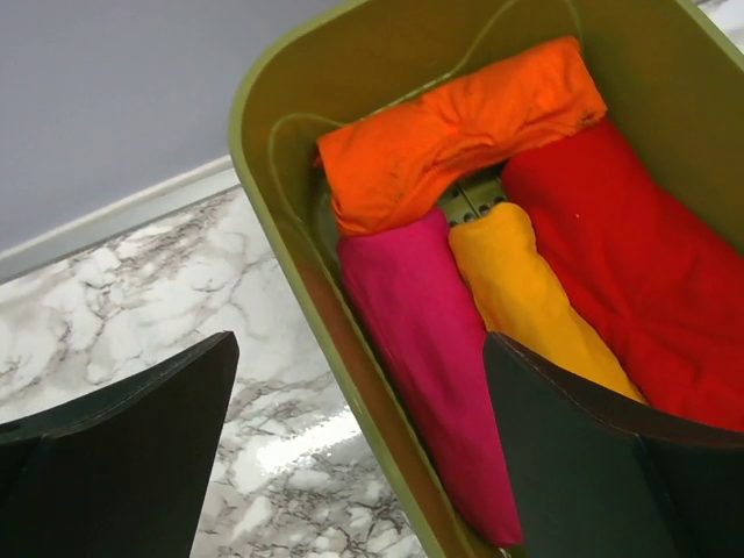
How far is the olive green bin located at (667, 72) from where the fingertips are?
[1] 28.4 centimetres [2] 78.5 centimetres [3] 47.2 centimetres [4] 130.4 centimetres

[1]

